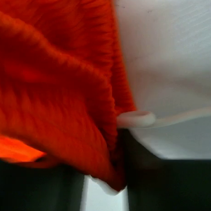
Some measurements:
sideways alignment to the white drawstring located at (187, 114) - 2.1in right.
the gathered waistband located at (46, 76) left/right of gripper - Left.
